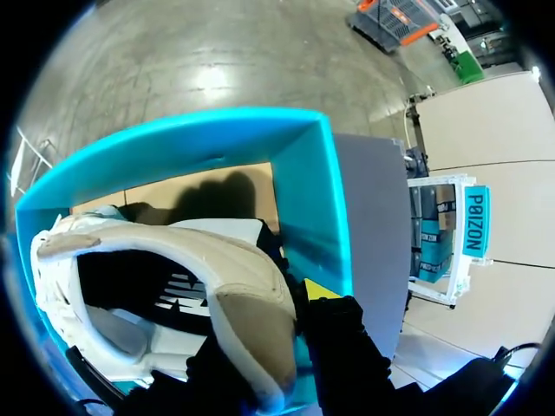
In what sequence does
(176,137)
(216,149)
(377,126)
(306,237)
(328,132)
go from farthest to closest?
(377,126) → (306,237) → (216,149) → (328,132) → (176,137)

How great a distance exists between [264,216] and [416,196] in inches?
47.50

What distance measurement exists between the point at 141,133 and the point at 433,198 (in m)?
1.31

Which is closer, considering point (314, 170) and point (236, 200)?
point (314, 170)

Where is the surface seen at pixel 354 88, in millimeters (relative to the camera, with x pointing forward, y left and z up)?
(1301, -587, 1130)

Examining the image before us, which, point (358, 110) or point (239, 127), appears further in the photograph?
point (358, 110)

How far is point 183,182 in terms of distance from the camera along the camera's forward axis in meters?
0.20

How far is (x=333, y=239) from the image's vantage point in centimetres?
13.0

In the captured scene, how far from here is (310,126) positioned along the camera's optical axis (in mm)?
124

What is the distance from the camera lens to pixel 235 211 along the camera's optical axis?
8.92 inches

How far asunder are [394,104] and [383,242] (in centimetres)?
200.0

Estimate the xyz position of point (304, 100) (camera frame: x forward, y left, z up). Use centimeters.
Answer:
(112.0, -10.9, 79.8)

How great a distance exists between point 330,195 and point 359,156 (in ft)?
0.74

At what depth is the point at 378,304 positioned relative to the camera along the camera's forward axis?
1.106 feet

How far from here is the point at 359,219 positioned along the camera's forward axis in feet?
1.00

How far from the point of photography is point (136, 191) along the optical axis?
176mm

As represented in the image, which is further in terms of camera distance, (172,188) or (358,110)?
(358,110)

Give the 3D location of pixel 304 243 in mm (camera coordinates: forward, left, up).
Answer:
(182, -15, -31)

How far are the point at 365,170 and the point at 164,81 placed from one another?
52.85 inches

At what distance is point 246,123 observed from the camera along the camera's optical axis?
0.349ft

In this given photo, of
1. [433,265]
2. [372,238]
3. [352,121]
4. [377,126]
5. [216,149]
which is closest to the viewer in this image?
[216,149]

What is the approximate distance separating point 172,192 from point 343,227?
0.20 meters

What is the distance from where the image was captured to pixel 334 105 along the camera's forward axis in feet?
3.98
